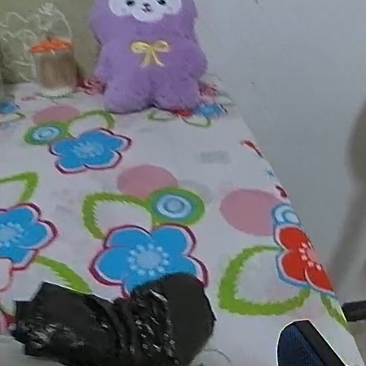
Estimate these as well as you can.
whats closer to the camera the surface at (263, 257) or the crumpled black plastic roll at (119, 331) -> The crumpled black plastic roll at (119, 331)
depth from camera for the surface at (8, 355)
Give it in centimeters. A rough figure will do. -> About 18 centimeters
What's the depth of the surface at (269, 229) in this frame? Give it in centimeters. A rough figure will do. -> About 32 centimeters
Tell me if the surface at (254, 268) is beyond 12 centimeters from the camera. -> Yes
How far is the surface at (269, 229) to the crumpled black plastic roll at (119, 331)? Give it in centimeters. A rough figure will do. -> About 16 centimeters
